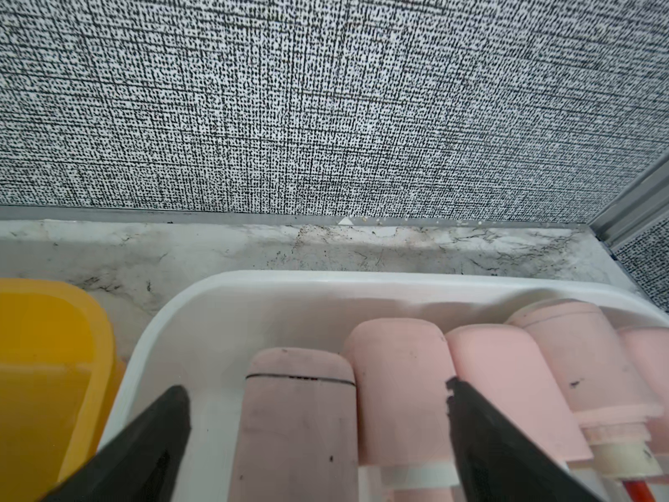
[INFO] nearer of the spot at pixel (98, 478) and the white bin at (196, 300): spot at pixel (98, 478)
[INFO] nearer of the spot at pixel (467, 215) and the spot at pixel (124, 453): spot at pixel (124, 453)
[INFO] nearer of the spot at pixel (540, 96) and the spot at pixel (118, 54): spot at pixel (118, 54)
[INFO] the spot at pixel (71, 164) observed depth (cm): 25.8
[INFO] the spot at pixel (467, 44) depth value (cm): 23.7
